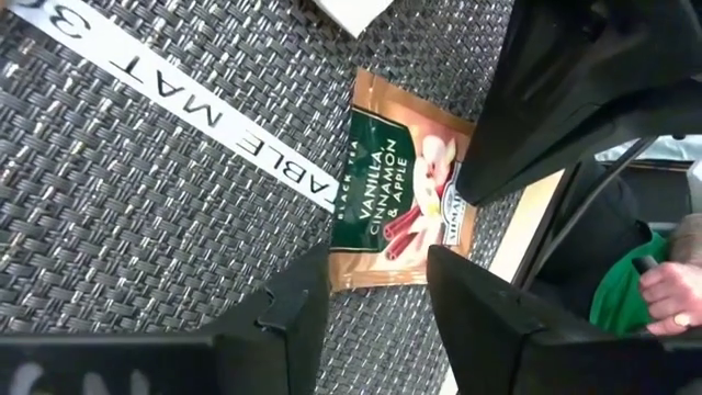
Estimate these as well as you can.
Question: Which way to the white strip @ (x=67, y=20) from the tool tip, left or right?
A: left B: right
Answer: A: left

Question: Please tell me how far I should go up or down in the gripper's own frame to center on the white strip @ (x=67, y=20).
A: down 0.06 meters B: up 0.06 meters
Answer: B: up 0.06 meters

